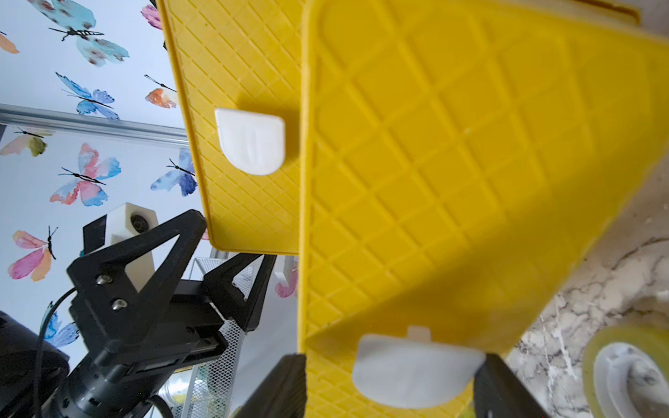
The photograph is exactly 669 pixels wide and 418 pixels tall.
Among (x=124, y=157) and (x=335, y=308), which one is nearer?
(x=335, y=308)

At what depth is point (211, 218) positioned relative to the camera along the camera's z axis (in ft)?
0.743

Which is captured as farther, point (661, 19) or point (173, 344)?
point (173, 344)

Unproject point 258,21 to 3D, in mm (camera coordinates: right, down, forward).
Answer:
(-33, -79, 146)

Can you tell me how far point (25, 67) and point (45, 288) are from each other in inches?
16.66

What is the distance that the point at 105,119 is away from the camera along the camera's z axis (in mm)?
845

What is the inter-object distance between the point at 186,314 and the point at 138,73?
0.595 m

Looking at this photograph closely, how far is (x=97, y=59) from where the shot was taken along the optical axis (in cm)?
66.8

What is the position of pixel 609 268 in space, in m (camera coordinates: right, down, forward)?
(0.140, 0.028, 0.141)

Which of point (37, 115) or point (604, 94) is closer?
point (604, 94)

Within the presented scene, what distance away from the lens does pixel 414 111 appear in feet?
0.164

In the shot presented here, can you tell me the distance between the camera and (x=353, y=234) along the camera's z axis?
69mm

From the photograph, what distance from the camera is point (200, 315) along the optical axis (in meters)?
0.292

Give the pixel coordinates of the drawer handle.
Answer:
[415,377]

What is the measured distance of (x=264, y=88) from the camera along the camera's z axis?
16.5cm

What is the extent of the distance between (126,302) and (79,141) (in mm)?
843

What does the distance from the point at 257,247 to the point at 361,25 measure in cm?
21.1

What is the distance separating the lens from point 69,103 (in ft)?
2.641
